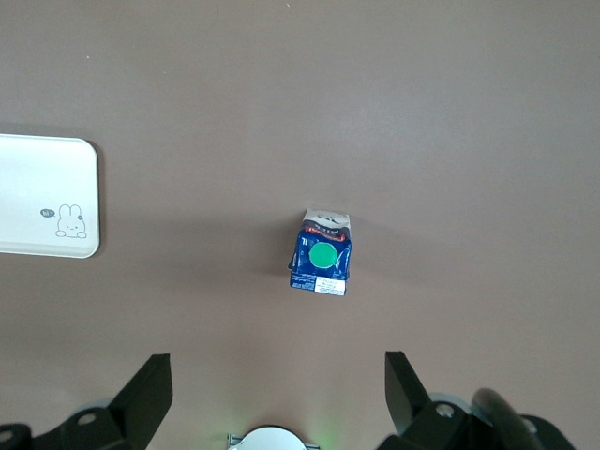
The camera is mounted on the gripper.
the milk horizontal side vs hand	right
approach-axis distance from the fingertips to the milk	293mm
